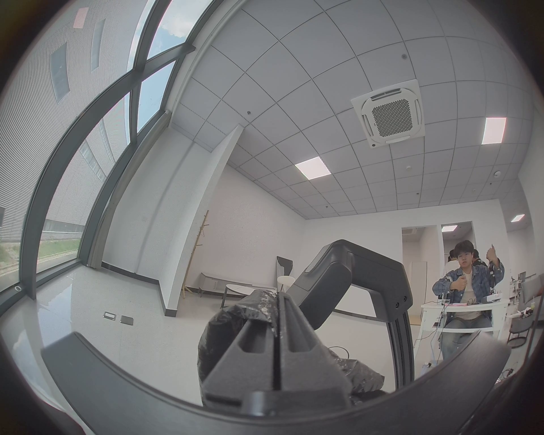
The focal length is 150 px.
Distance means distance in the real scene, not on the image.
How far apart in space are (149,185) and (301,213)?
4364mm

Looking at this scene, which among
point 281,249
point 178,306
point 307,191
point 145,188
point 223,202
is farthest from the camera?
point 281,249

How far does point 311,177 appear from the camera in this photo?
3133 mm

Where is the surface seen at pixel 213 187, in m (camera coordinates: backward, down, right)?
(-1.848, -0.411, -0.769)

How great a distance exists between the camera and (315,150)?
7.862ft

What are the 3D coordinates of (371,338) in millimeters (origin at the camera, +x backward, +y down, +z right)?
(-1708, 2025, 1676)

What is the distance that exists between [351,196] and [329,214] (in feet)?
4.273

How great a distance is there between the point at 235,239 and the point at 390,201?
12.906 feet

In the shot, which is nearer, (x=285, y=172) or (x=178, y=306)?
(x=178, y=306)

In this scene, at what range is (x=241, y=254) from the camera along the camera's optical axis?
3355 mm

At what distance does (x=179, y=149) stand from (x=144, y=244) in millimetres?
1941

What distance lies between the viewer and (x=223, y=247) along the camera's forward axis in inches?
120.79

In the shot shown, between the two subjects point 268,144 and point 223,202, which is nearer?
point 268,144

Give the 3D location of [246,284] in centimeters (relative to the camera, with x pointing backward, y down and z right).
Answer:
(-320.6, 154.8, -57.1)

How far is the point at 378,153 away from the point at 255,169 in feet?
8.327

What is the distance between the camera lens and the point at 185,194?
8.522 feet

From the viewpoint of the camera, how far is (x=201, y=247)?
2725mm

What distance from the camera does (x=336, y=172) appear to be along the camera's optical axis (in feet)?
9.123

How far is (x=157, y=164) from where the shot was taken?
2221 millimetres

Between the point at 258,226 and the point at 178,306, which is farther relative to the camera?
the point at 258,226

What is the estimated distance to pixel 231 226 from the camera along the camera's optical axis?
10.735ft

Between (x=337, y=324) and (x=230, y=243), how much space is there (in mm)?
2899

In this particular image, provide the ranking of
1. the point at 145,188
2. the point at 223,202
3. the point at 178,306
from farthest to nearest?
the point at 223,202
the point at 145,188
the point at 178,306
